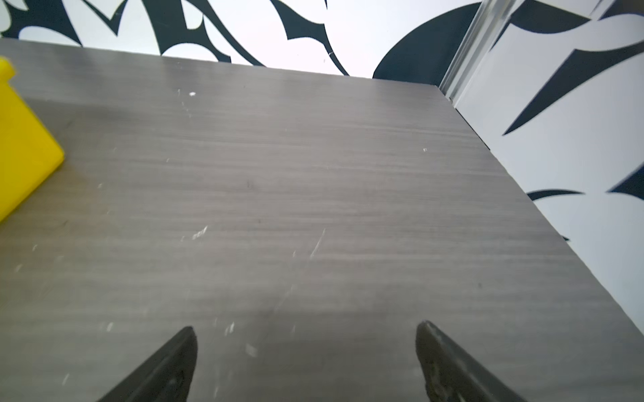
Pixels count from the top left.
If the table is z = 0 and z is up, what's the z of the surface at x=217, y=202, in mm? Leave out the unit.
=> 0
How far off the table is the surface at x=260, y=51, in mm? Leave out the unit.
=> 20
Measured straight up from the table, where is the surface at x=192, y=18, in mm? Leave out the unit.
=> 51
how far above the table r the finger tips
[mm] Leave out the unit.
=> 54
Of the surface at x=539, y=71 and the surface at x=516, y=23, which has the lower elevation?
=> surface at x=539, y=71
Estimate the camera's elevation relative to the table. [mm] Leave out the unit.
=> 156
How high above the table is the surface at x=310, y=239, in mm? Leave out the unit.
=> 0
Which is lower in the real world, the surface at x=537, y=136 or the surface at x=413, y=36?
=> surface at x=537, y=136
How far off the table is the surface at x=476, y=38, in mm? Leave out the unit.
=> 85
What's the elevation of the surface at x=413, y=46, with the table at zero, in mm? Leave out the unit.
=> 58
